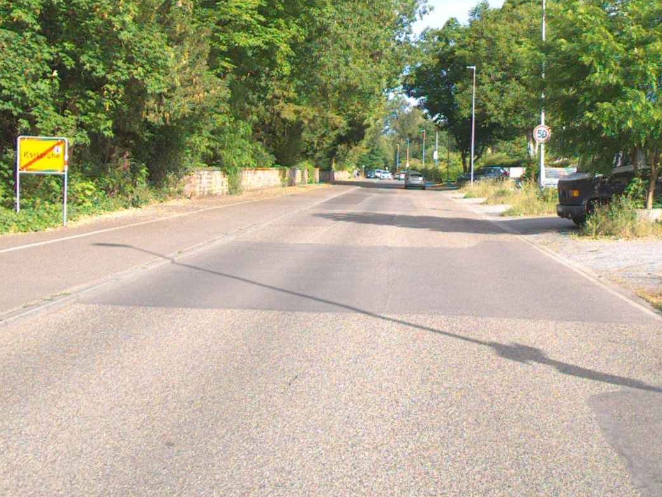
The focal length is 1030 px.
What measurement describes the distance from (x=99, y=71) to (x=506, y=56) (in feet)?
173

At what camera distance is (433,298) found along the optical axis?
38.7 feet

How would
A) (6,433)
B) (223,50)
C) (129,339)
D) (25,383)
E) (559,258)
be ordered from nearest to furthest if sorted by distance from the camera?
1. (6,433)
2. (25,383)
3. (129,339)
4. (559,258)
5. (223,50)

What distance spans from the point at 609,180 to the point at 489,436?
66.3 ft

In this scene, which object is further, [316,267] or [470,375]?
[316,267]

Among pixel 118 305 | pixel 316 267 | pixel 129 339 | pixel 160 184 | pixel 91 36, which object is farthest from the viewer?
pixel 160 184

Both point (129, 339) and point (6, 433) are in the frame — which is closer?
point (6, 433)

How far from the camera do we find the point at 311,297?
11.9 meters

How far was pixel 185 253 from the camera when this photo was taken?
16693 mm

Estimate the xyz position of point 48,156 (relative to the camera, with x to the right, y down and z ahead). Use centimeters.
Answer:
(-575, -180, 2137)

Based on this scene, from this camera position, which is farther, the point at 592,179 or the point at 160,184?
the point at 160,184

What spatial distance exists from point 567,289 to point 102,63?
1387cm

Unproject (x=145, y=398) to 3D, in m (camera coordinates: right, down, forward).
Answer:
(-1.20, 0.93, 6.84)

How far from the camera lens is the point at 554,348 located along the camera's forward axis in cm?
874

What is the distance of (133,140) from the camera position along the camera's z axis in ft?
106

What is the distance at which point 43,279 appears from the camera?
489 inches

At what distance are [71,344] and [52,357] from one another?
0.42 m

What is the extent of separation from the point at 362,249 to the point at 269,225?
23.7ft

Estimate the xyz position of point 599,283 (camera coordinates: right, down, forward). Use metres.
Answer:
(3.67, 0.45, 13.93)

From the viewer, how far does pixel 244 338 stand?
905 centimetres

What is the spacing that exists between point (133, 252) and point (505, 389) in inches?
395

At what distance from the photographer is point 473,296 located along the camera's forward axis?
12102mm

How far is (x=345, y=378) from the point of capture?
24.3ft
